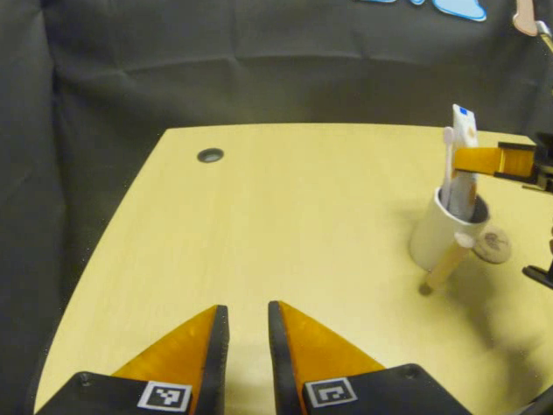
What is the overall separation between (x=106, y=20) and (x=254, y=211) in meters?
0.670

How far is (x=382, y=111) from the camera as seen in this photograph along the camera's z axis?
0.673m

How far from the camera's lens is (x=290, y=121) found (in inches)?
27.75

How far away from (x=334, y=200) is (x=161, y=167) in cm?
38.3

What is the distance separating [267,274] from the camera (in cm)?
37.7

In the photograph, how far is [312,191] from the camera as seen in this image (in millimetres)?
514

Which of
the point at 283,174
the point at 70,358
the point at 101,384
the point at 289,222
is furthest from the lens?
the point at 283,174

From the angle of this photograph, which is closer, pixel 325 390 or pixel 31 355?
pixel 325 390

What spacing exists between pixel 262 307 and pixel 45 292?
83.5cm

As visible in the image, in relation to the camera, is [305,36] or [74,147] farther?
[74,147]

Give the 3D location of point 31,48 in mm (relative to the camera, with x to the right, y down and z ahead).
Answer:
(-660, -501, 422)

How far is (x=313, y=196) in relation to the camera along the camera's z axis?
503 millimetres

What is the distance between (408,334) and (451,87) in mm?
700

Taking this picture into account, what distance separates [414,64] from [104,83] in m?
0.838

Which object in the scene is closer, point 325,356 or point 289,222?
point 325,356

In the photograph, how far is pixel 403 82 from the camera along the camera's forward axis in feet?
1.986

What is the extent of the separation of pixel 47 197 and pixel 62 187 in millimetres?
83

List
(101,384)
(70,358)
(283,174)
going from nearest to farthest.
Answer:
(101,384)
(70,358)
(283,174)

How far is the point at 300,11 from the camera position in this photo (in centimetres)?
48.7

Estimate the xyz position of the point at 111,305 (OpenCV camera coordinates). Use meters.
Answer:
(-0.227, 0.165, 0.325)

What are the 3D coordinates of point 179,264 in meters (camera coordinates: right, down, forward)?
(-0.140, 0.098, 0.388)

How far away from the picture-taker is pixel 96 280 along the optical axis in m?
0.356

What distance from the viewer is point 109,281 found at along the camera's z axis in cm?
35.8
